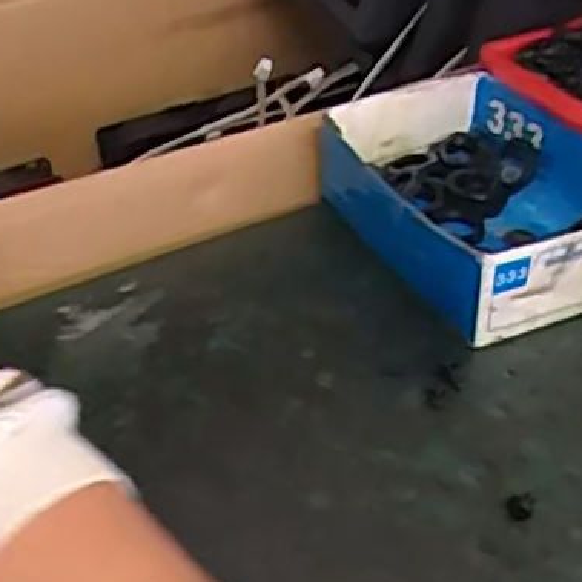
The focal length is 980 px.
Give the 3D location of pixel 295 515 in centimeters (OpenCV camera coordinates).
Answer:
(0.2, 8.9, 38.5)

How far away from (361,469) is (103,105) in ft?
1.677

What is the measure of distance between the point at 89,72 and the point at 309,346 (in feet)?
1.488

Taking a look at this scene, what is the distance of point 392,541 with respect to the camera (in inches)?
14.59

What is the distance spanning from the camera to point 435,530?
372 millimetres

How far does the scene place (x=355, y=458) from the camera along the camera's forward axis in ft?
1.332

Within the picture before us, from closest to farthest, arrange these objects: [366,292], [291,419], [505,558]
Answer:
[505,558]
[291,419]
[366,292]

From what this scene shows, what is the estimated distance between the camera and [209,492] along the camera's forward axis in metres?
0.393

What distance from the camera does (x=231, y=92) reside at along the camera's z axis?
78.9 centimetres

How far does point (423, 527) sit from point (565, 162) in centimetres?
23.4

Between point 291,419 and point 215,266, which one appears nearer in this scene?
point 291,419

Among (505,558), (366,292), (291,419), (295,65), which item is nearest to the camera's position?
(505,558)

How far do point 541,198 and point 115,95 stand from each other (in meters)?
0.410

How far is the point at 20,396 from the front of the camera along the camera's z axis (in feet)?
0.984

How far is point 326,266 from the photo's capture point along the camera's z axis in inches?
20.23

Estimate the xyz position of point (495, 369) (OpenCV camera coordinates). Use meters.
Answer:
(0.091, 0.035, 0.443)

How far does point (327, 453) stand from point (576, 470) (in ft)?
0.327

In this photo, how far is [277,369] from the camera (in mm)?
454

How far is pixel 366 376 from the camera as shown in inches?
17.64

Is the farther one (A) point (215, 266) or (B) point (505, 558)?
(A) point (215, 266)

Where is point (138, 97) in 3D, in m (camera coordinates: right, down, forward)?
(-0.125, -0.159, 0.813)

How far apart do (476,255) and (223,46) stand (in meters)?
0.415
